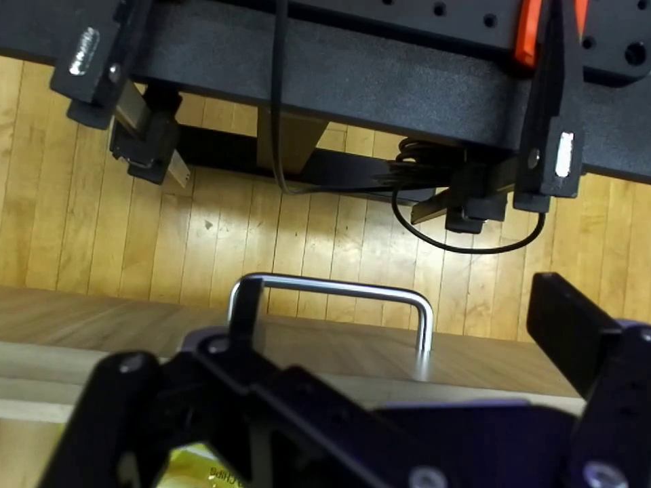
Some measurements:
Estimate the distance that separates the spot at (487, 246) and the spot at (133, 109). Use meters. Just the number.
0.913
Please tell me the depth of the spot at (74, 102) as seen from the camera. Use meters. Just the number.
0.201
Need depth of the spot at (169, 299) from the camera. Use meters. Just the number.
0.952
How far does the spot at (590, 293) lie from the point of view of this shot, in meters? Just the number.
1.079
How far off is the spot at (169, 299) from the spot at (548, 248), in meters? Just the number.
0.786
